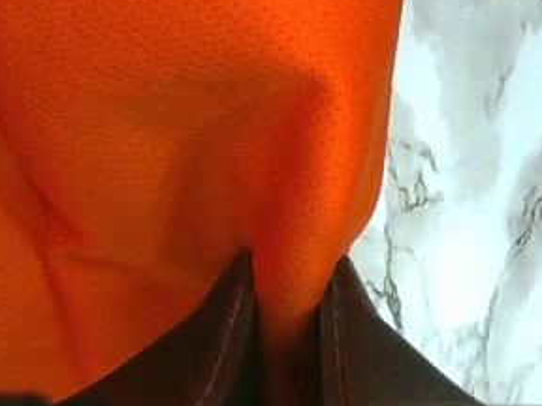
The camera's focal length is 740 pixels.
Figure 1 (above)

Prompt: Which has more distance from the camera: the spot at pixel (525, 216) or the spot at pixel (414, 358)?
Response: The spot at pixel (525, 216) sits farther back.

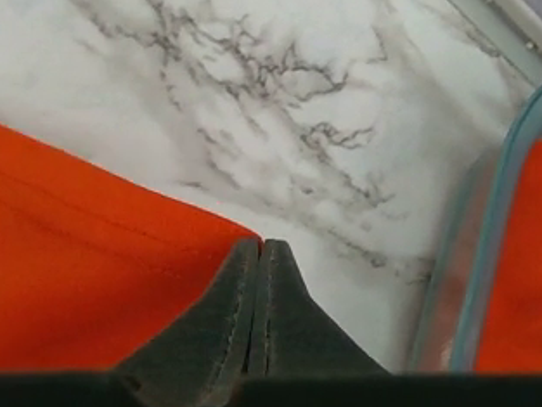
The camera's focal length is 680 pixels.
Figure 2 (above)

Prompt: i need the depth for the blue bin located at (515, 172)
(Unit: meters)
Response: Close to 0.244 m.

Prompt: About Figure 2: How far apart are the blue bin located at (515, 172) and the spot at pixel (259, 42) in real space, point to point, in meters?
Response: I get 0.122 m.

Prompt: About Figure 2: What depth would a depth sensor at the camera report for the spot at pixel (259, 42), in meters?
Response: It's roughly 0.295 m from the lens.

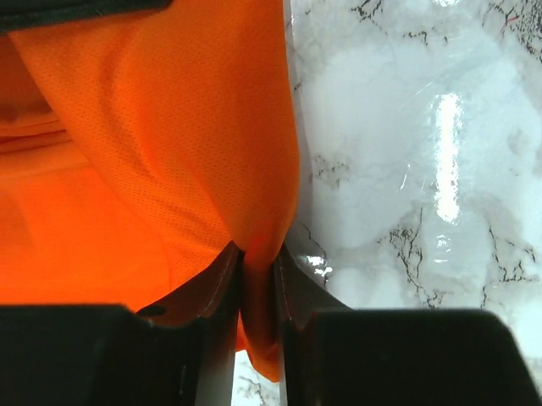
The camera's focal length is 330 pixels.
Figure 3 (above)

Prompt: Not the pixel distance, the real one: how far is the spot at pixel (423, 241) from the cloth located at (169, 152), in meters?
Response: Best guess: 0.109 m.

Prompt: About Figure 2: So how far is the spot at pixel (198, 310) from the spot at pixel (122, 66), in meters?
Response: Estimated: 0.191 m.

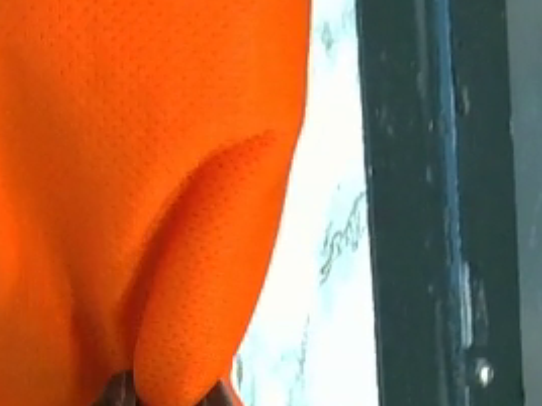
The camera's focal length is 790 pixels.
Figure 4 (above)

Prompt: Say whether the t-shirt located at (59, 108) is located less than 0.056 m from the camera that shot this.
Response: No.

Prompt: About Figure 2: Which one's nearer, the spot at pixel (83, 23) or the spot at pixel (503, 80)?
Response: Pretty sure it's the spot at pixel (83, 23).

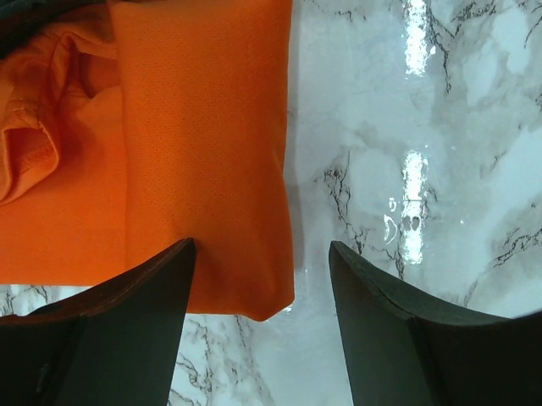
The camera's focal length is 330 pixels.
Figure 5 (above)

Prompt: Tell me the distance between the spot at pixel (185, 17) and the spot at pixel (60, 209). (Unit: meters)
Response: Roughly 0.130 m.

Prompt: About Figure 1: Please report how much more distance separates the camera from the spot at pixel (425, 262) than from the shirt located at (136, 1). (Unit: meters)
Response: by 0.101 m

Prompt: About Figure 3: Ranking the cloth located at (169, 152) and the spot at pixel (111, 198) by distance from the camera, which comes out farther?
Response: Probably the spot at pixel (111, 198).

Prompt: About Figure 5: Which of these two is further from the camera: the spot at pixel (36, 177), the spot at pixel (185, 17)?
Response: The spot at pixel (36, 177) lies farther out.

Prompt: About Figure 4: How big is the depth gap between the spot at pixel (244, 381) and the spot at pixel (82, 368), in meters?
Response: Looks like 0.103 m.

